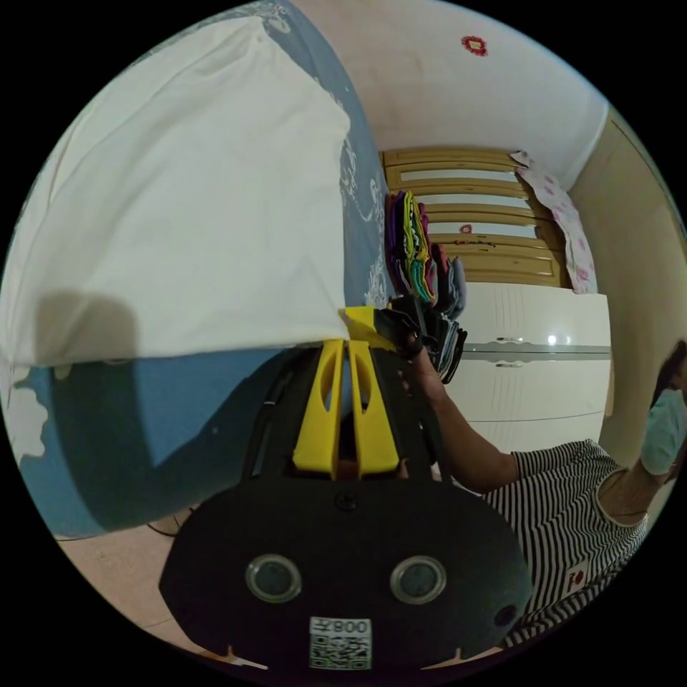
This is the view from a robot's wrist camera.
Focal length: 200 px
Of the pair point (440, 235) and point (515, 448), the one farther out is point (440, 235).
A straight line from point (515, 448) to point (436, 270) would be 2.23m long.
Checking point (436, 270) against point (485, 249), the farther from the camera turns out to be point (485, 249).
